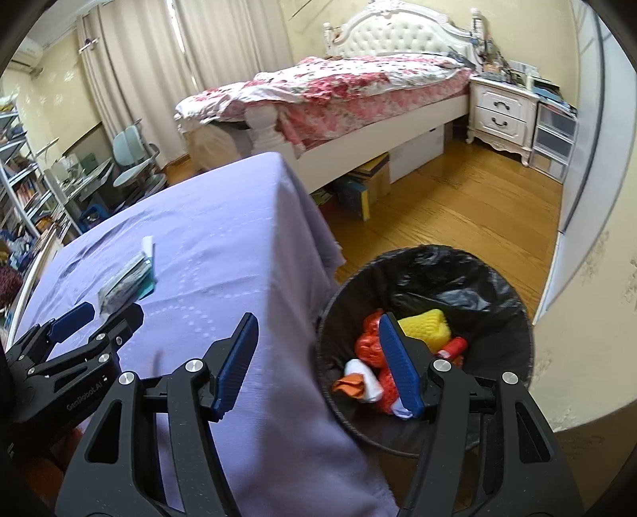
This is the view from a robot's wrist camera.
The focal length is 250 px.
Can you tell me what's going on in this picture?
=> Black grippers with blue pads reach into a bedroom scene, with a lavender-covered surface and a black-lined bin of colourful items up front and a floral-covered bed behind.
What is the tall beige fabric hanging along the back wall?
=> Curtain
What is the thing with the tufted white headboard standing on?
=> The wooden floor
how far away is the white nightstand seen at x=501, y=111 from the camera in this shot
[inches] Leave out the unit.
=> 43.2
